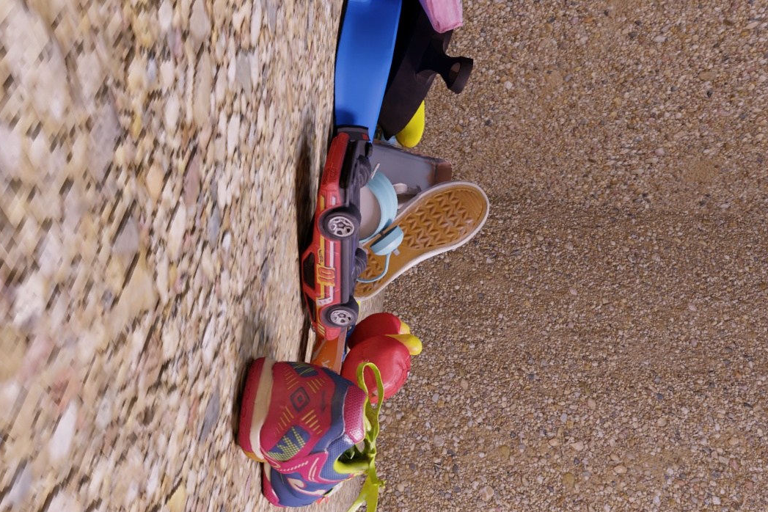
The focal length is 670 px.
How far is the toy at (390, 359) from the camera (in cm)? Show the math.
Opposite edges: (405, 323), (353, 382)
Physical size parallel to the image plane ≈ 13.1 cm
Size in pixels = √((405 − 353)² + (382 − 323)²) = 79 px
Distance from the camera = focal length × physical size ÷ size in pixels = 670 × 13.1 ÷ 79 = 111.1 cm
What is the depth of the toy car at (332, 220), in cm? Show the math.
Opposite edges: (355, 127), (321, 337)
Physical size parallel to the image plane ≈ 18.6 cm
Size in pixels = √((355 − 321)² + (337 − 127)²) = 213 px
Distance from the camera = focal length × physical size ÷ size in pixels = 670 × 18.6 ÷ 213 = 58.5 cm
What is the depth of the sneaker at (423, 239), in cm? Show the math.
Opposite edges: (355, 289), (489, 211)
Physical size parallel to the image plane ≈ 20.5 cm
Size in pixels = √((489 − 355)² + (289 − 211)²) = 155 px
Distance from the camera = focal length × physical size ÷ size in pixels = 670 × 20.5 ÷ 155 = 88.6 cm
